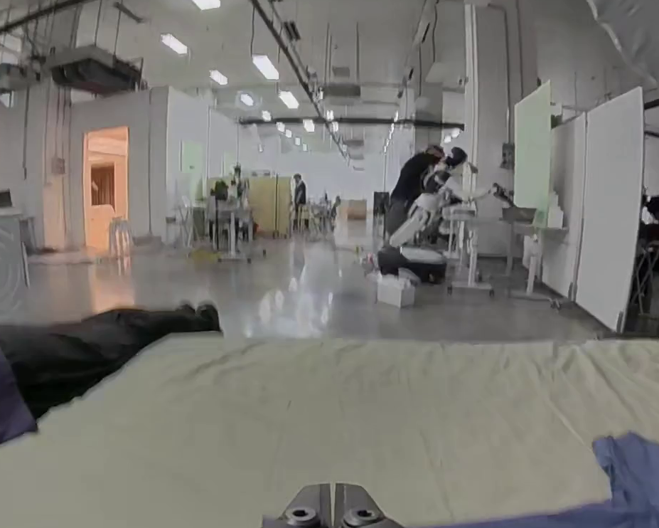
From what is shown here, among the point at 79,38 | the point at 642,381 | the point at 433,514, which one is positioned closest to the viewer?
the point at 433,514

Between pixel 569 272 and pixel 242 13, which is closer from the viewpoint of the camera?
pixel 569 272

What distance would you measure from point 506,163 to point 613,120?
2895mm

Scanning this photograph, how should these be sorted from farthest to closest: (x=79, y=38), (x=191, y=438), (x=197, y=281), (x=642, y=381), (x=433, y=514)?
(x=79, y=38)
(x=197, y=281)
(x=642, y=381)
(x=191, y=438)
(x=433, y=514)

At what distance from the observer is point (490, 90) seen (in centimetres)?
543.2

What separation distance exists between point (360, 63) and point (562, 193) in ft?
17.067

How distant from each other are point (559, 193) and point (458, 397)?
3.785 metres

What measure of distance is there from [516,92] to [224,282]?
4.960 metres

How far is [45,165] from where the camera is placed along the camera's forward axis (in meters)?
5.980

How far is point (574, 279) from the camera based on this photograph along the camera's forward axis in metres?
3.264

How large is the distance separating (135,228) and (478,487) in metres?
7.274

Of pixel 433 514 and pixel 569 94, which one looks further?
pixel 569 94

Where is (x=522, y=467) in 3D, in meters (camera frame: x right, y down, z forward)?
(0.273, 0.277, 0.475)

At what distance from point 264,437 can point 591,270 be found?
328.7 cm

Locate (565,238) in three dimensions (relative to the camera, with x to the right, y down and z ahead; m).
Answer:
(2.277, -0.295, 3.509)

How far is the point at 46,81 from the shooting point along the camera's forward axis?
18.870 feet

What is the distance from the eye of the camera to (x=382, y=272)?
4.087 meters

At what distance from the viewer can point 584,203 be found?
122.35 inches

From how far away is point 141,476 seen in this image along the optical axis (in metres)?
0.445

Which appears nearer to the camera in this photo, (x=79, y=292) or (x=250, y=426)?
(x=250, y=426)

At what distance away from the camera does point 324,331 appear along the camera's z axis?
8.781 feet

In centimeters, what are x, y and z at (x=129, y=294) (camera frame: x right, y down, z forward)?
(-195.7, 25.8, 364.6)

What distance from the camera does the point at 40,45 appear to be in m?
5.306
